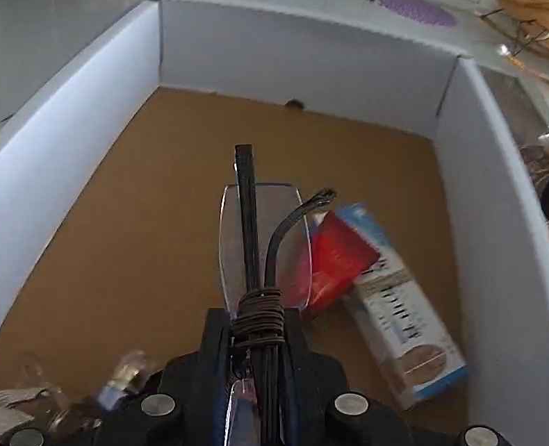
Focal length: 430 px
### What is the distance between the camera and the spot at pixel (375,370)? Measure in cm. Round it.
around 22 centimetres

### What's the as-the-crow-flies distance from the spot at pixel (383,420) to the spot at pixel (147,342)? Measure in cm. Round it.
around 18 centimetres

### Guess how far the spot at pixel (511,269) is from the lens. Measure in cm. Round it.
around 21 centimetres

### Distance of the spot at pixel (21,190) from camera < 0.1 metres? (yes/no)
no

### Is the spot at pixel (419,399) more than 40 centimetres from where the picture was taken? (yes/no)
no

